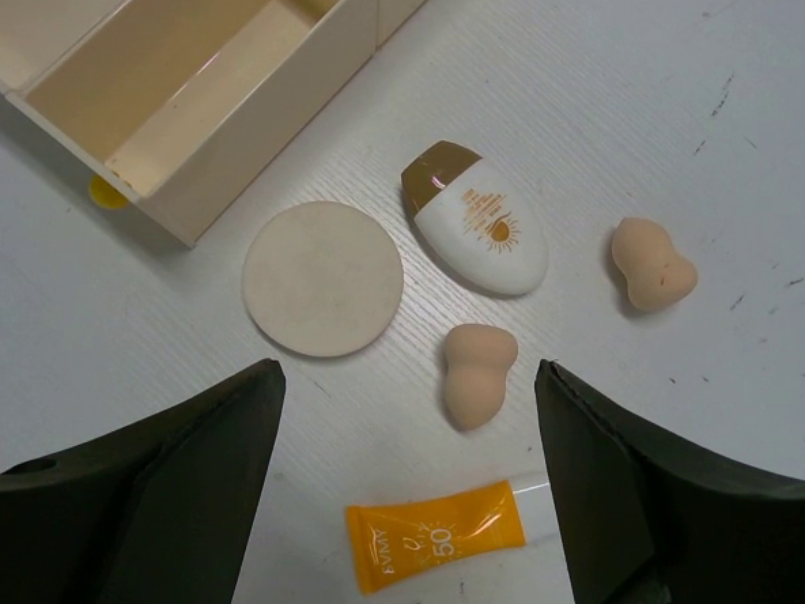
If the peach sponge were nudged slightly to the left from the camera's view, would the peach sponge and the round cream puff end up further apart or closer together? Answer: closer together
After turning the image a quarter turn clockwise, would the peach sponge sit below or above the round cream puff? Answer: below
